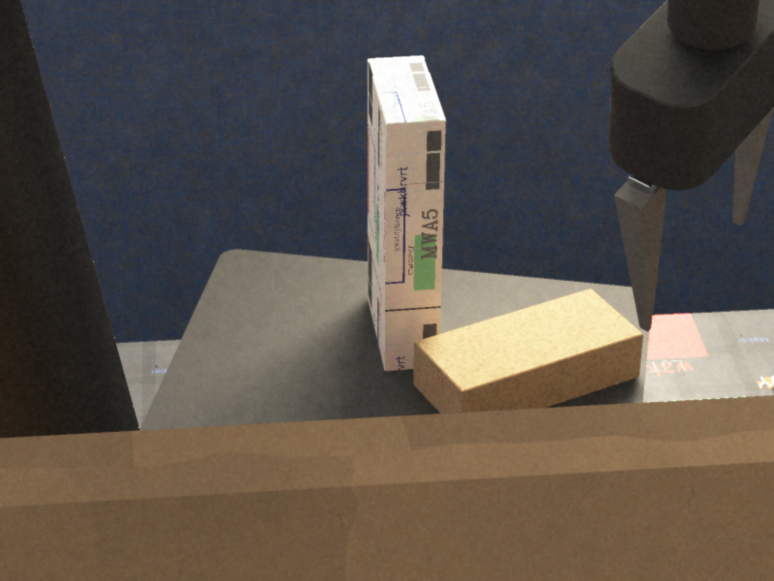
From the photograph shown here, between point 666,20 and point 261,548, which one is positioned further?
point 666,20

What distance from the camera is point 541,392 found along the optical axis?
1181 millimetres

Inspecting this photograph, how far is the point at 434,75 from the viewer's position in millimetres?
1552

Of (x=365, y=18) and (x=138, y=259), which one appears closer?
(x=365, y=18)

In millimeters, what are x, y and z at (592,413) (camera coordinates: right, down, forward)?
(39, 23, 360)

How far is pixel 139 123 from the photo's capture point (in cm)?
154.9

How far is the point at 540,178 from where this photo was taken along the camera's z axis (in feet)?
5.30

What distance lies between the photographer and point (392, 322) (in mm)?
1202

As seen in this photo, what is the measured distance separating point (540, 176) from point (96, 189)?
371mm

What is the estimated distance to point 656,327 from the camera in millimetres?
1266

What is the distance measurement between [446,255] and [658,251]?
0.67 metres

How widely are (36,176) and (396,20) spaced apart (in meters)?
1.13

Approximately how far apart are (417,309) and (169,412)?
0.547ft

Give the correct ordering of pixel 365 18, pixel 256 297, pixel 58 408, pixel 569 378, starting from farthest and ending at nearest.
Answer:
pixel 365 18 > pixel 256 297 > pixel 569 378 > pixel 58 408

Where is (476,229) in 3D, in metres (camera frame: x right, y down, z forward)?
(0.077, -0.052, 1.636)

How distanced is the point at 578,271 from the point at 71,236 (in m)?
1.26

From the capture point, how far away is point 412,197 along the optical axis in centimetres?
115.4

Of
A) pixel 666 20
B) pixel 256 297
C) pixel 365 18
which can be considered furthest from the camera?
pixel 365 18

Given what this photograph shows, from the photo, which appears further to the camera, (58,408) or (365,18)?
(365,18)

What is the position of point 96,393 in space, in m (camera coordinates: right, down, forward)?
(-0.070, 0.025, 0.457)

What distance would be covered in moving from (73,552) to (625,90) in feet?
1.95

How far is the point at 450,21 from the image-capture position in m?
1.53

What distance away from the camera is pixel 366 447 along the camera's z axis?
1.150ft
